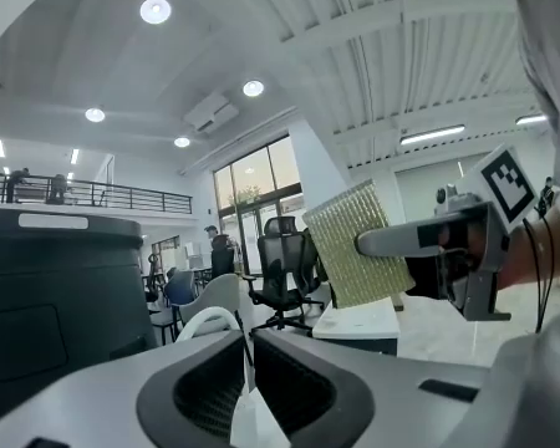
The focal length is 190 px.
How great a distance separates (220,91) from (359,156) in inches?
145.14

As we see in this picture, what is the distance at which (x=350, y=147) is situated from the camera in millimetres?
3788

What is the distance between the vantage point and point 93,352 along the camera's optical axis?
0.211m

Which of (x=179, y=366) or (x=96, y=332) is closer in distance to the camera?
(x=179, y=366)

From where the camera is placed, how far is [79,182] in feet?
10.857

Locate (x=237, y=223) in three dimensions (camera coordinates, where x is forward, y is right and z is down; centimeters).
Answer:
(627.6, -145.3, -3.2)

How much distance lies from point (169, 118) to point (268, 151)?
3.119m

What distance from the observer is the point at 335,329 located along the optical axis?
829mm

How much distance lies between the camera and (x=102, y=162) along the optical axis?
3939 mm

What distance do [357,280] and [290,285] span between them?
159.0cm

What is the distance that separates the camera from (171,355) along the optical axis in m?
0.061

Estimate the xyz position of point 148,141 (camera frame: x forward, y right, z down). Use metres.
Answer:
(4.825, -4.006, -2.728)

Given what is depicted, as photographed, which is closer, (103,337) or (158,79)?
(103,337)

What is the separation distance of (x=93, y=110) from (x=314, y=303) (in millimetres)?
6120

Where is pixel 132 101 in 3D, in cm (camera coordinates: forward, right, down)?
(326.7, -336.7, -307.7)

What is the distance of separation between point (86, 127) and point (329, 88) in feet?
18.505

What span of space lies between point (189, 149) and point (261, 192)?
306.9 centimetres

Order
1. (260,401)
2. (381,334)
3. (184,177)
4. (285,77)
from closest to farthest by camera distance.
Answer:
1. (260,401)
2. (381,334)
3. (285,77)
4. (184,177)

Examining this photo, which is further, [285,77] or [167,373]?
[285,77]

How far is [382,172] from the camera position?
4711 millimetres

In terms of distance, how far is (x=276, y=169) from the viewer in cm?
579.5

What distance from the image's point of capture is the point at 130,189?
463.3 centimetres

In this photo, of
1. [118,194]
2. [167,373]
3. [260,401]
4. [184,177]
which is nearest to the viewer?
[167,373]
